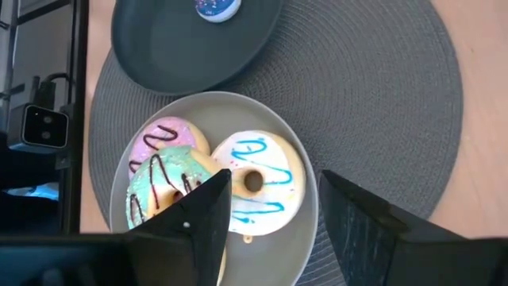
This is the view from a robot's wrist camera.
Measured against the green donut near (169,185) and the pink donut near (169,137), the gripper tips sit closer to the green donut.
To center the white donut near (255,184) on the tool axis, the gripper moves 1 cm to the left and 5 cm down.
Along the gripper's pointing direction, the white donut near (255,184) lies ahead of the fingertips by 8 cm.
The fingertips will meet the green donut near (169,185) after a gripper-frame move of 7 cm to the left, 4 cm down and 7 cm forward.
